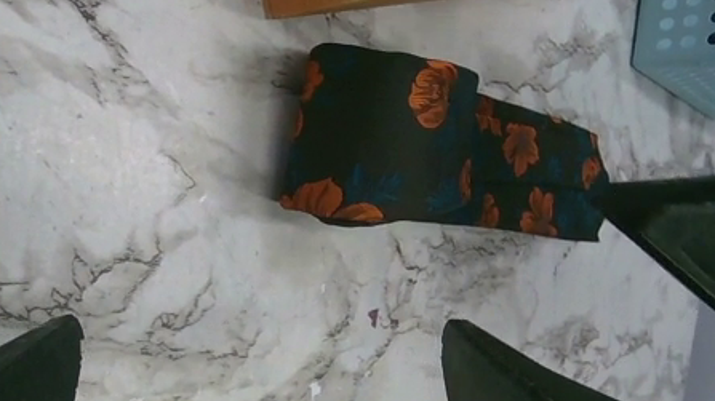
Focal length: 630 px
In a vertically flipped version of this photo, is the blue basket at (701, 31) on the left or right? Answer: right
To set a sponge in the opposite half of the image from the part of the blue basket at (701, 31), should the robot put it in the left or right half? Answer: left
